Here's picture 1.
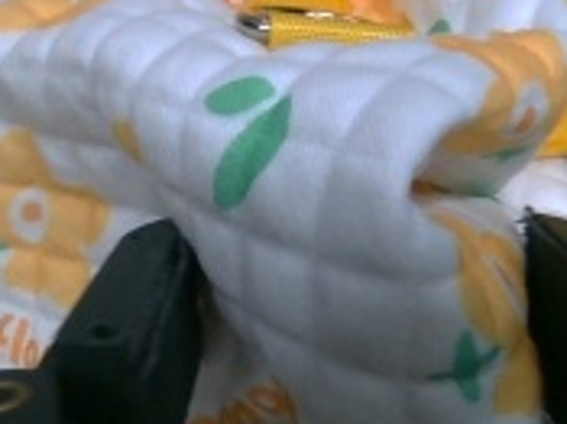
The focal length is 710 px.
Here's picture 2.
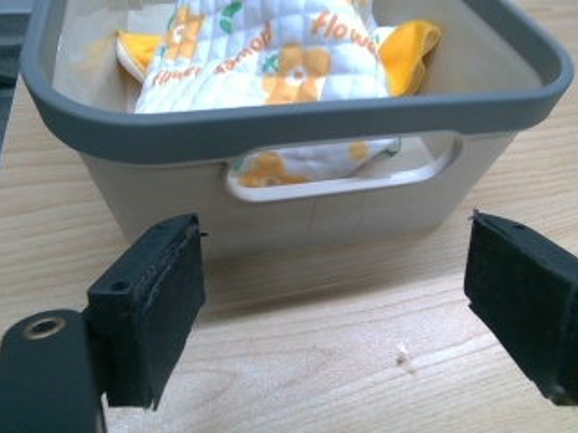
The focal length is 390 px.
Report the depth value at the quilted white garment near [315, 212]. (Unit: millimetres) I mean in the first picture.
64
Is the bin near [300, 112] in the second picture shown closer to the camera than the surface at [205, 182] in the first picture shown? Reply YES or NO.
NO
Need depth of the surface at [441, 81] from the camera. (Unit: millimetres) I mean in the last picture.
219
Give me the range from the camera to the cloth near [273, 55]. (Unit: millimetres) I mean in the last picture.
157
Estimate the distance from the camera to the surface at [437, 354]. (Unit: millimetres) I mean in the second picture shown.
166
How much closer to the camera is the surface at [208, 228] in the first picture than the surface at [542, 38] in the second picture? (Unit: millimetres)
85
